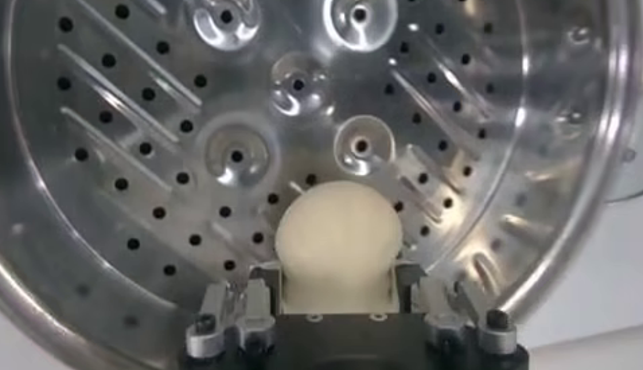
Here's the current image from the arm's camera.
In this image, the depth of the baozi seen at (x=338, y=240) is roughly 229 mm.
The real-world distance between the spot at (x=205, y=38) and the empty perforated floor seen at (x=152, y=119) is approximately 50 mm.
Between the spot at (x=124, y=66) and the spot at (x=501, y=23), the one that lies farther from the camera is the spot at (x=501, y=23).
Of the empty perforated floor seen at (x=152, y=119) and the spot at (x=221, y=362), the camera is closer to the spot at (x=221, y=362).
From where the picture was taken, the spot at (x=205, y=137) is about 234 mm away.
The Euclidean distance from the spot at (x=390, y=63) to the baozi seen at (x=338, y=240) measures 102 mm.
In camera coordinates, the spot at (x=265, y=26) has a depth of 228 mm.
